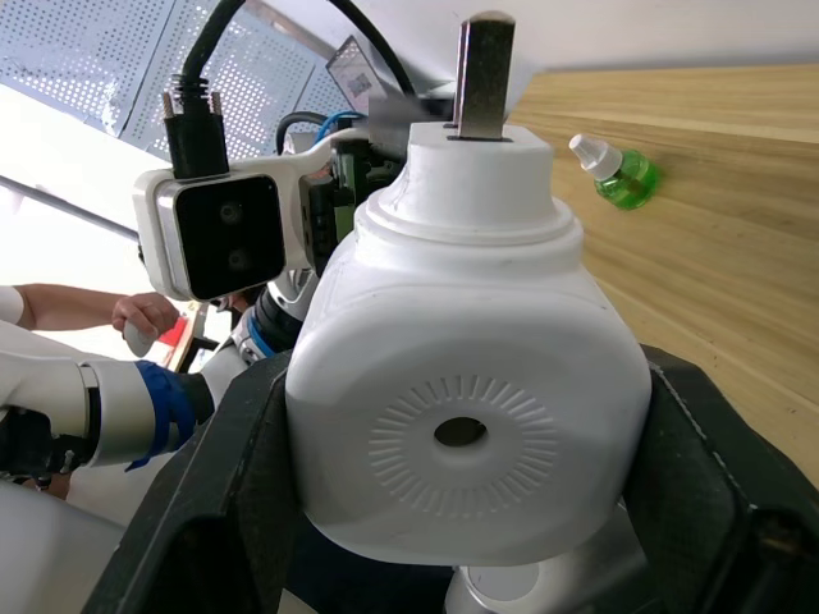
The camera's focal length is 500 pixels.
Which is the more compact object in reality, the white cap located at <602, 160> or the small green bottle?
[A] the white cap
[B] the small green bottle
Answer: [A] the white cap
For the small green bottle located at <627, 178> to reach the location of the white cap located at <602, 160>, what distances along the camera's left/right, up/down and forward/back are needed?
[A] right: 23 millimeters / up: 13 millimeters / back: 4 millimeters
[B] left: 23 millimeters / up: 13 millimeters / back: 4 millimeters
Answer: [B] left: 23 millimeters / up: 13 millimeters / back: 4 millimeters
